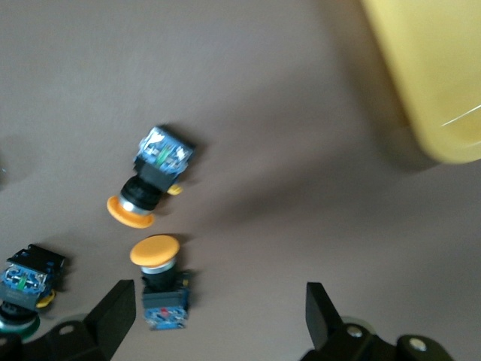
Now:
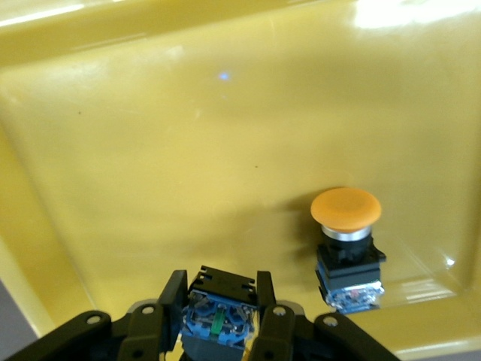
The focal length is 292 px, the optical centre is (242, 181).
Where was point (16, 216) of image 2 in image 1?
out of view
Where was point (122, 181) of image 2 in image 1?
out of view
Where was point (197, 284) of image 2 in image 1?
moved
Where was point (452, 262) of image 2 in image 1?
out of view
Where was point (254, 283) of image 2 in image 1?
on the gripper
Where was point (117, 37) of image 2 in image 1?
out of view
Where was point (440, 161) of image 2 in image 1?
out of view
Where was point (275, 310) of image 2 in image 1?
on the gripper
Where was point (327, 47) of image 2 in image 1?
out of view
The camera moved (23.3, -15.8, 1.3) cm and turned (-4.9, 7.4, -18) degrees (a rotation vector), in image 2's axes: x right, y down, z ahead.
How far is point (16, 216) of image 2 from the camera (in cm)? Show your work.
In image 1: out of view, so can't triangulate
Estimated depth ≈ 16.9 cm
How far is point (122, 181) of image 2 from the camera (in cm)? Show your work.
In image 1: out of view, so can't triangulate
Estimated depth ≈ 18.3 cm
